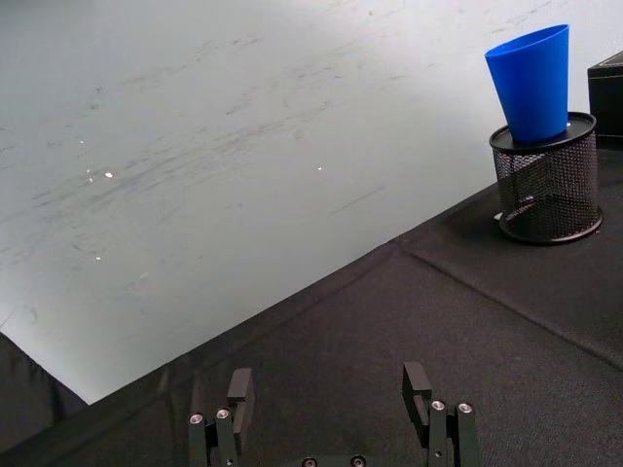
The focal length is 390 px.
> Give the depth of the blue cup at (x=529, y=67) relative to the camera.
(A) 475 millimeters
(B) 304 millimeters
B
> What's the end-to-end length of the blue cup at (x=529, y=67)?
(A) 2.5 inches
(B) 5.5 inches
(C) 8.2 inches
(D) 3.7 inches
D
